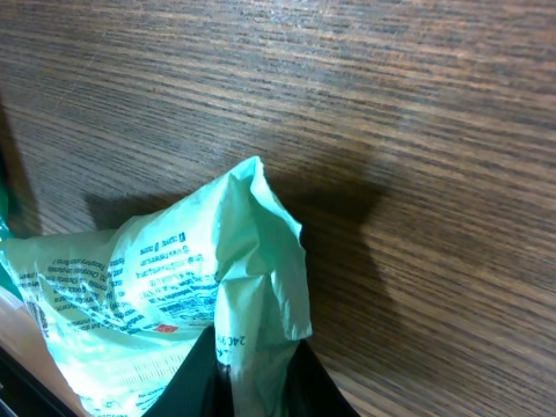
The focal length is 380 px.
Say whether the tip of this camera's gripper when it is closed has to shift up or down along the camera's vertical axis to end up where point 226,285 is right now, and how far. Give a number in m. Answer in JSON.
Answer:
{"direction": "up", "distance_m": 0.020}

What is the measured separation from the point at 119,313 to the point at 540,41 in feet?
0.33

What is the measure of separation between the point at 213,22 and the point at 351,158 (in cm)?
3.8

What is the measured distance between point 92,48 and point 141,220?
0.05 metres

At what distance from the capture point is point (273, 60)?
0.230 feet

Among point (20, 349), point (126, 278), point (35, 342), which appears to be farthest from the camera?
point (20, 349)

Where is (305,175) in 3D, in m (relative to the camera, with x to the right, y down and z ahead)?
(0.006, -0.007, 0.078)

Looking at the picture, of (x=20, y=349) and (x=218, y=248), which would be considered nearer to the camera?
(x=218, y=248)

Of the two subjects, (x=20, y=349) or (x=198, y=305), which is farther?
(x=20, y=349)

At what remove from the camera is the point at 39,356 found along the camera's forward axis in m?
0.27

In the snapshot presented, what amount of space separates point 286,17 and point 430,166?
1.40 inches

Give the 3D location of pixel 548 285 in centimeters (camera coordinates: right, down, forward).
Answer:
(4.4, 1.3, 6.4)

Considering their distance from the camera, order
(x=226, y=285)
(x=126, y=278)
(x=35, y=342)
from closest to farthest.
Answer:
(x=226, y=285) < (x=126, y=278) < (x=35, y=342)

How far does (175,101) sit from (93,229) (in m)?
0.07

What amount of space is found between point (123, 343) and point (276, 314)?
5.6 centimetres

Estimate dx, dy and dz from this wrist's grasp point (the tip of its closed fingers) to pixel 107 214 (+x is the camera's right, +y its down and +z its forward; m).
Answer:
(-0.053, -0.032, 0.032)

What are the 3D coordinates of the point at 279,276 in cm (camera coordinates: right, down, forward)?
(0.0, 1.3, 7.2)

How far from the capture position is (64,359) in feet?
0.37

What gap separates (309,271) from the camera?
0.293 feet

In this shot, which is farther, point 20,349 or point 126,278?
point 20,349

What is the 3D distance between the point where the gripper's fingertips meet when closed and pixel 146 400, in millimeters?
41

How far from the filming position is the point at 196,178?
0.313ft

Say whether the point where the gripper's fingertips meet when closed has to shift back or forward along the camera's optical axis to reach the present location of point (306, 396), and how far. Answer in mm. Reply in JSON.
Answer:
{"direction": "back", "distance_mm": 33}

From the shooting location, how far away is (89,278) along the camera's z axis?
0.330 feet

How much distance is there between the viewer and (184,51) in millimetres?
79

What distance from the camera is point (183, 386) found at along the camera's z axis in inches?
2.48

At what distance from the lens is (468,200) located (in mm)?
64
